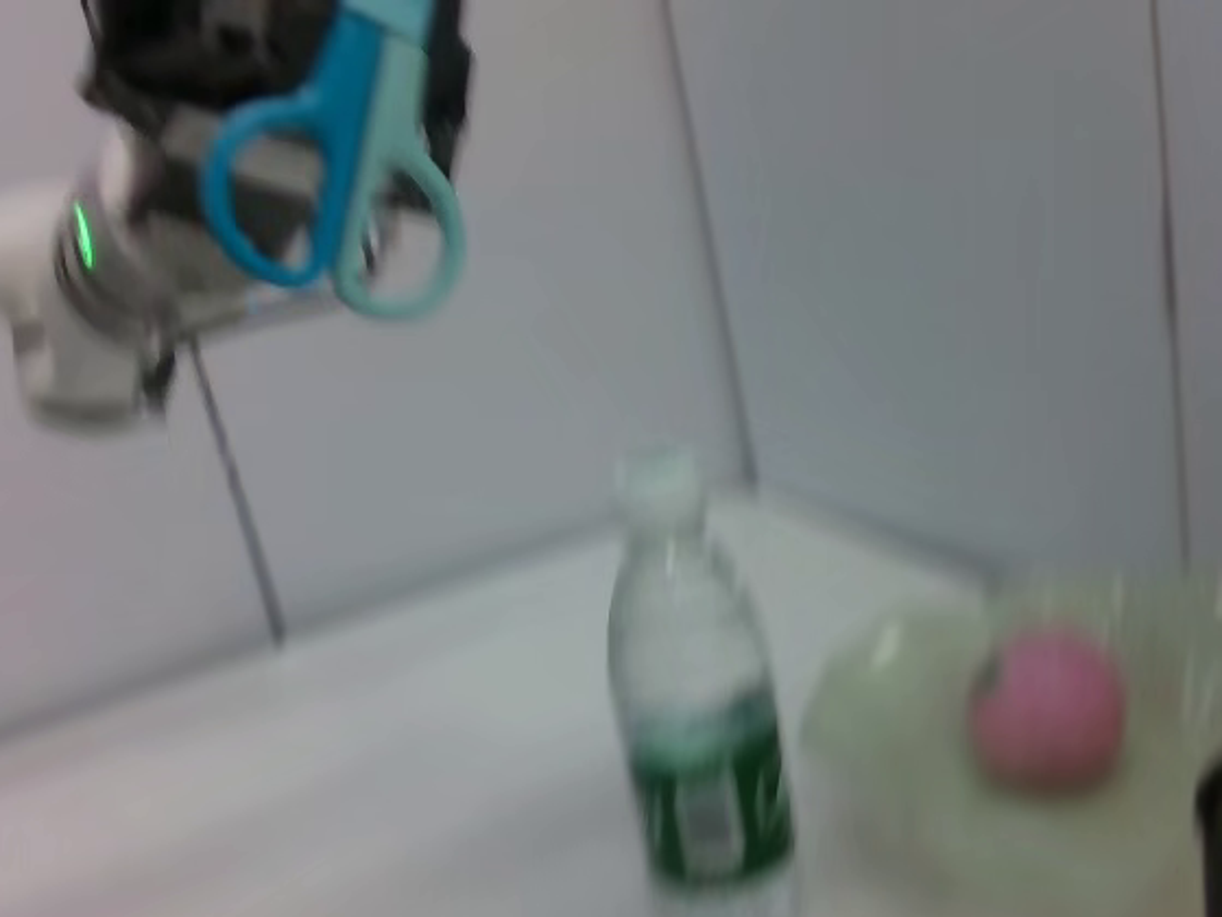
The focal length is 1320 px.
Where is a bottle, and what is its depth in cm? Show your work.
Position in the image: (699, 723)
Endpoints: (619, 719), (774, 694)
Apparent span = sqrt((774 - 619)^2 + (719 - 694)^2) = 157 px
Physical span ≈ 5.7 cm
Distance = focal length * physical span / apparent span = 1320 * 5.7 / 157 = 47.9 cm
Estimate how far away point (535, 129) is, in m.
0.889
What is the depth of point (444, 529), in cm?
94.4
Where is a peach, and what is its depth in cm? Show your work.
Position in the image: (1046, 704)
Endpoints: (1047, 629), (1047, 793)
Apparent span = 793 - 629 = 164 px
Physical span ≈ 6.7 cm
Distance = focal length * physical span / apparent span = 1320 * 6.7 / 164 = 53.9 cm
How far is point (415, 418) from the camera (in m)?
0.914
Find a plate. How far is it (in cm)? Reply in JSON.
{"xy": [917, 723], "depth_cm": 58.8}
